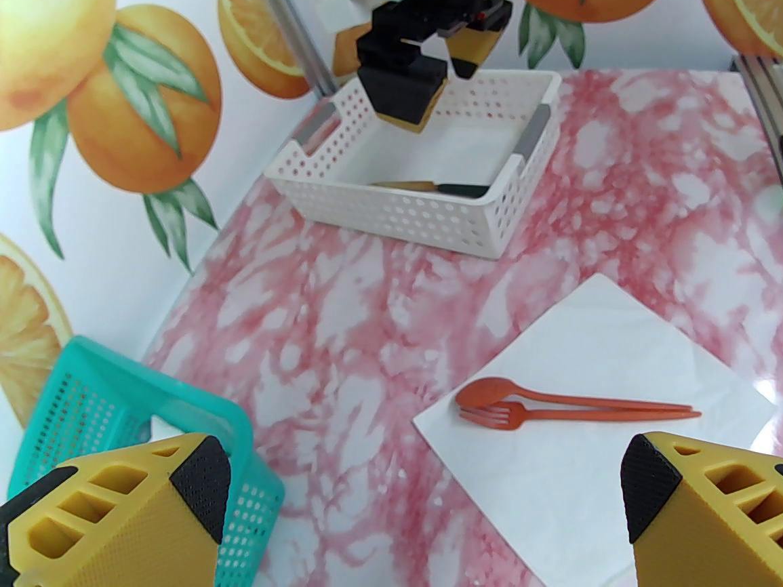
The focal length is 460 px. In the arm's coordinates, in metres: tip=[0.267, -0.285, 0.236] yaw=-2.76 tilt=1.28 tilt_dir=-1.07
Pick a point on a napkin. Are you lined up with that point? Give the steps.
Napkin: at (546, 482)
Where the gripper would land, going straight down: (529, 542)
Offset right in the image ~ 0.017 m
Offset up in the image ~ 0.042 m
Image right, in the arm's axes = (cos(yaw), sin(yaw)) = (cos(-2.76), sin(-2.76)) = (-0.928, -0.372)
Image up, in the arm's axes = (-sin(yaw), cos(yaw)) = (0.372, -0.928)
Move = offset right * image right + offset up * image up = 0.017 * (-0.928, -0.372) + 0.042 * (0.372, -0.928) = (0.000, -0.045) m
New position = tip + move = (0.267, -0.285) + (0.000, -0.045) = (0.267, -0.330) m
Length of the move = sqrt(0.000**2 + (-0.045)**2) = 0.045 m
Lined up (within 0.02 m)? 0.045 >= 0.02, so no
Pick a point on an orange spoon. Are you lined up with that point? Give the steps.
Orange spoon: at (480, 392)
Where the gripper would land, going straight down: (529, 542)
Offset right in the image ~ -0.019 m
Offset up in the image ~ 0.112 m
Image right, in the arm's axes = (cos(yaw), sin(yaw)) = (cos(-2.76), sin(-2.76)) = (-0.928, -0.372)
Image up, in the arm's axes = (-sin(yaw), cos(yaw)) = (0.372, -0.928)
Move = offset right * image right + offset up * image up = -0.019 * (-0.928, -0.372) + 0.112 * (0.372, -0.928) = (0.059, -0.097) m
New position = tip + move = (0.267, -0.285) + (0.059, -0.097) = (0.326, -0.382) m
Length of the move = sqrt(0.059**2 + (-0.097)**2) = 0.114 m
Lined up (within 0.02 m)? 0.114 >= 0.02, so no
